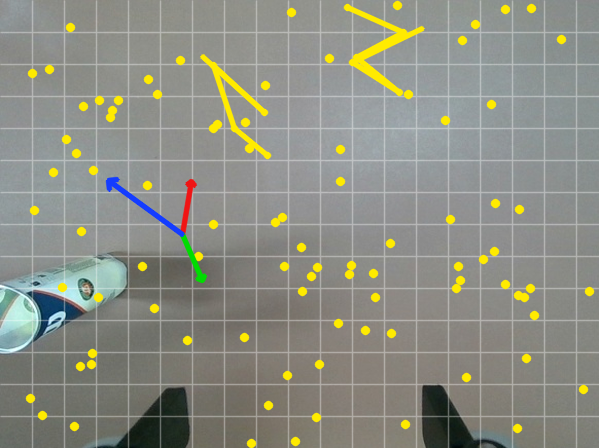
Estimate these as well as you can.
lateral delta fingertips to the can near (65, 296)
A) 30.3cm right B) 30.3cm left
B) 30.3cm left
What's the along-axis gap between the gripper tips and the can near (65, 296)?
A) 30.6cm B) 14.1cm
A) 30.6cm
